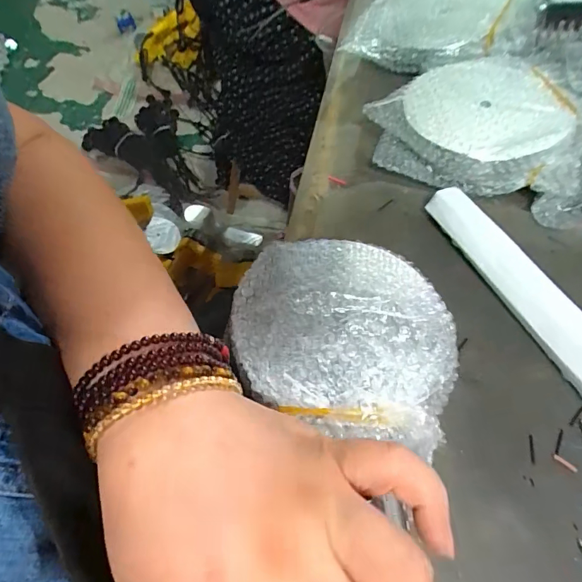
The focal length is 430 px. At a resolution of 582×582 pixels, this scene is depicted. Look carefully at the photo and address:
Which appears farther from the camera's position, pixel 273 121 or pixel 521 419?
pixel 273 121

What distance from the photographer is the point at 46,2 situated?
156.3 centimetres

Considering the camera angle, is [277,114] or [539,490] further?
[277,114]

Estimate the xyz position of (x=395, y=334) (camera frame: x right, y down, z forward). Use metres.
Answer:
(0.053, 0.022, 0.221)

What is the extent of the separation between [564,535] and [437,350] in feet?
0.341

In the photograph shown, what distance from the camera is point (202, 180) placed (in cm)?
123.8

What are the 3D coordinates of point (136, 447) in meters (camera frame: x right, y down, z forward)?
(-0.054, 0.055, 0.152)

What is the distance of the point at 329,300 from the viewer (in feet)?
0.776

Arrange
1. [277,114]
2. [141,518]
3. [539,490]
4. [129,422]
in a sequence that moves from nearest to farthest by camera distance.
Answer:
[141,518] < [129,422] < [539,490] < [277,114]

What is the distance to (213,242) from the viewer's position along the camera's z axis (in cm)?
117.4

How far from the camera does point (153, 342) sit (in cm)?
17.5

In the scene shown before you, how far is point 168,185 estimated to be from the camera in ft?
4.180

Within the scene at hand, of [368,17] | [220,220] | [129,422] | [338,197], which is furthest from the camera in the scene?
[220,220]

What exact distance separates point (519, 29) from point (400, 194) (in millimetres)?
185

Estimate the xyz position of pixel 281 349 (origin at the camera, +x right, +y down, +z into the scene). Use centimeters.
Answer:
(-0.5, 3.1, 22.7)

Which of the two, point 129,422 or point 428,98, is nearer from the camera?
point 129,422

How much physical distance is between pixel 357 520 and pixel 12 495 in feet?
0.368

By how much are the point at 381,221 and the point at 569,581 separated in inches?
8.75

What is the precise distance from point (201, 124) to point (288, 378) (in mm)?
1281

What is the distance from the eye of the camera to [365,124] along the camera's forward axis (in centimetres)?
35.5

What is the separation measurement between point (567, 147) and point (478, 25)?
163 mm

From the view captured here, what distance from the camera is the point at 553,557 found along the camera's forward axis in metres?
0.204

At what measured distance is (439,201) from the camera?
28.4 cm
